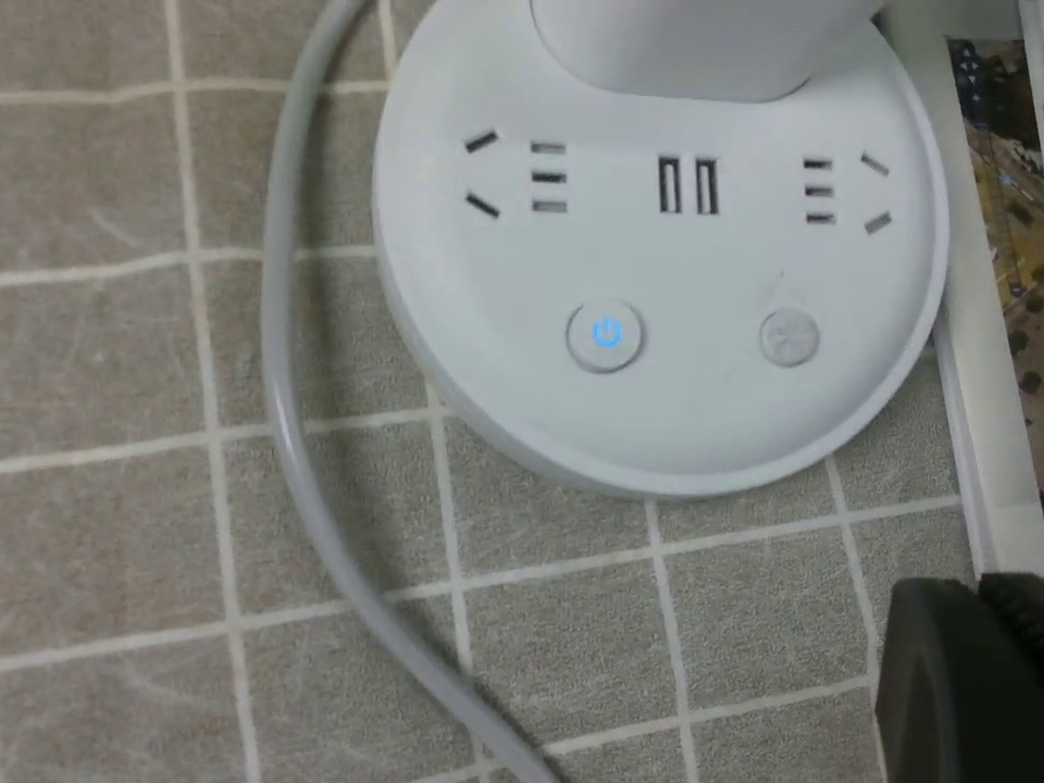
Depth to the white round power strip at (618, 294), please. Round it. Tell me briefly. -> Depth: 0.21 metres.
